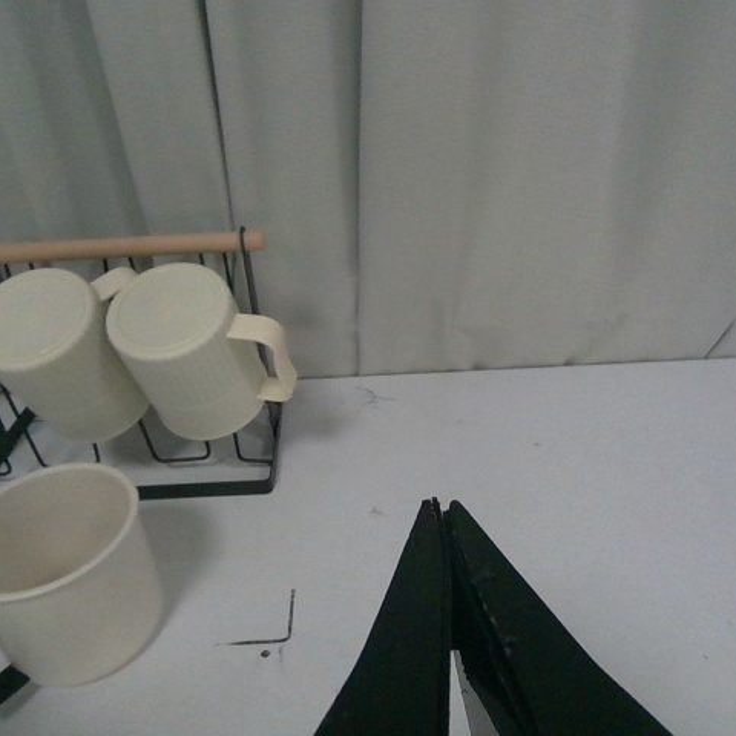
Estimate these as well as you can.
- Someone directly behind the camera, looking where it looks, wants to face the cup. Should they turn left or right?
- left
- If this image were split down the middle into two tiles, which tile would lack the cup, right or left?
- right
